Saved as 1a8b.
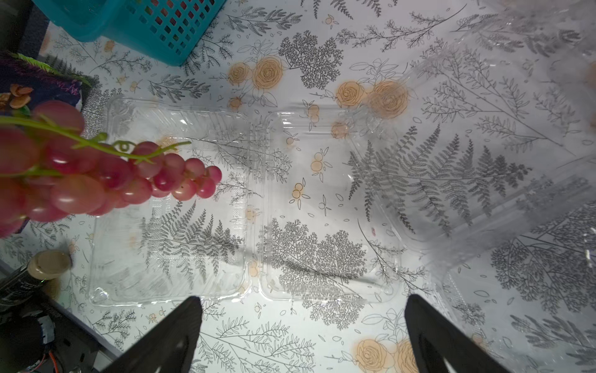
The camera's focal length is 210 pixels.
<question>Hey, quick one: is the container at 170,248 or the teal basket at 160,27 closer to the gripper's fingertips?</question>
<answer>container</answer>
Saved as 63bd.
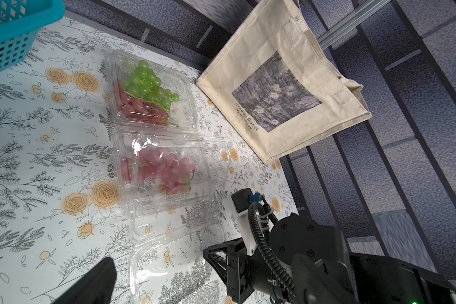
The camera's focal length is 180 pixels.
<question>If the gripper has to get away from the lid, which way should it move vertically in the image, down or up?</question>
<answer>up</answer>
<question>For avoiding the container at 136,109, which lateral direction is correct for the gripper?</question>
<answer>right</answer>
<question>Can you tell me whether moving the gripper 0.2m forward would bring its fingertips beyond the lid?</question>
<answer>yes</answer>
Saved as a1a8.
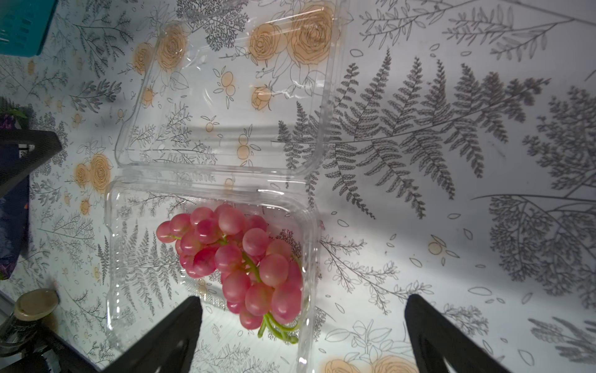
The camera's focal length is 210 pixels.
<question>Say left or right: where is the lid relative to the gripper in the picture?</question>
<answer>left</answer>
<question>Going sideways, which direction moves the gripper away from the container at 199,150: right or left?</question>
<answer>right</answer>
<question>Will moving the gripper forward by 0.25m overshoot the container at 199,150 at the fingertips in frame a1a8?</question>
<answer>yes</answer>
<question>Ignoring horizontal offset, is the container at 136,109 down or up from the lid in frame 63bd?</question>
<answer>up</answer>
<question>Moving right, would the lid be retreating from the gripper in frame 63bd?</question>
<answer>no</answer>
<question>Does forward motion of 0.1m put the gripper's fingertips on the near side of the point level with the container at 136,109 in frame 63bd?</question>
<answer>yes</answer>
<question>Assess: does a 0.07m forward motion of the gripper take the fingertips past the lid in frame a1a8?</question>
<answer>no</answer>
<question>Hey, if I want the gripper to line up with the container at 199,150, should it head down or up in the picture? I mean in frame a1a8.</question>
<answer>up</answer>
